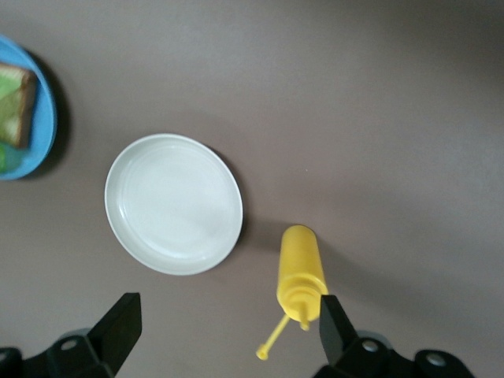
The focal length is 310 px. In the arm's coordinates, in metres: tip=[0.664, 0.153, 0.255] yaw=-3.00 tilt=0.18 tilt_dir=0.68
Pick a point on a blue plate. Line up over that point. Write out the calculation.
Blue plate: pixel (42, 133)
Where the gripper would land: (273, 195)
Error right in the picture ≈ -0.335 m
Error up in the picture ≈ 0.085 m
Picture right, in the arm's axes = (cos(yaw), sin(yaw)) = (cos(-3.00), sin(-3.00)) = (-0.990, -0.141)
Picture up, in the arm's axes = (-sin(yaw), cos(yaw)) = (0.141, -0.990)
Move = error right × picture right + error up × picture up = -0.335 × (-0.990, -0.141) + 0.085 × (0.141, -0.990) = (0.344, -0.037) m
Goal = tip + move = (0.664, 0.153) + (0.344, -0.037) = (1.008, 0.116) m
Length of the move = √(0.344² + (-0.037)²) = 0.346 m
Lined up to begin with (within 0.02 m)? 0.346 ≥ 0.02, so no
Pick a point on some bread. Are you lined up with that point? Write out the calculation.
Bread: pixel (18, 82)
Where the gripper would land: (273, 195)
Error right in the picture ≈ -0.344 m
Error up in the picture ≈ 0.153 m
Picture right, in the arm's axes = (cos(yaw), sin(yaw)) = (cos(-3.00), sin(-3.00)) = (-0.990, -0.141)
Picture up, in the arm's axes = (-sin(yaw), cos(yaw)) = (0.141, -0.990)
Move = error right × picture right + error up × picture up = -0.344 × (-0.990, -0.141) + 0.153 × (0.141, -0.990) = (0.362, -0.103) m
Goal = tip + move = (0.664, 0.153) + (0.362, -0.103) = (1.026, 0.050) m
Length of the move = √(0.362² + (-0.103)²) = 0.376 m
Lined up (within 0.02 m)? 0.376 ≥ 0.02, so no
